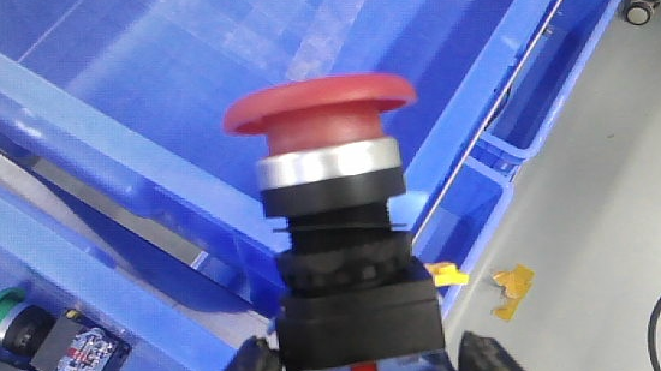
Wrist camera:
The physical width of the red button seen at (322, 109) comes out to 1.3 centimeters.
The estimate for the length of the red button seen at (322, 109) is 4.0 centimeters.
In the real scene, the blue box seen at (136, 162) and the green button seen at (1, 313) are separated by 16.7 centimeters, point to point.
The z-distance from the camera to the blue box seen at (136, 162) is 24.7 centimeters.
